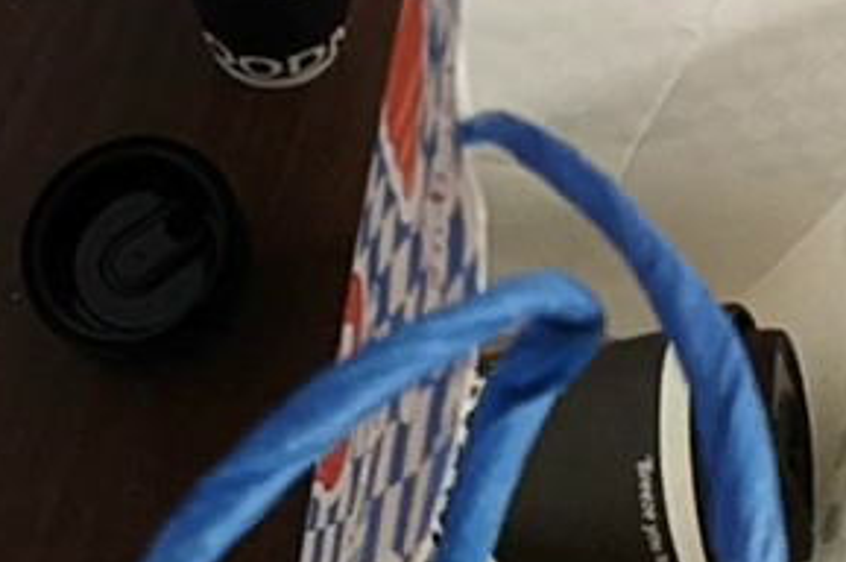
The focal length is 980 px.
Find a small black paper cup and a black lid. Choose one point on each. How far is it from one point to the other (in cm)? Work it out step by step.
Small black paper cup: at (270, 10), depth ≈ 37.2 cm
Black lid: at (133, 253), depth ≈ 38.3 cm
Difference across the image ≈ 11.0 cm
Depth difference = 38.3 − 37.2 = 1.1 cm
Straight-line distance = √(difference across the image² + depth difference²) = √(11.0² + 1.1²) = 11.1 cm
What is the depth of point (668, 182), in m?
0.307
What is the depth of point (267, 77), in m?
0.426
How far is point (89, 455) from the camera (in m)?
0.367
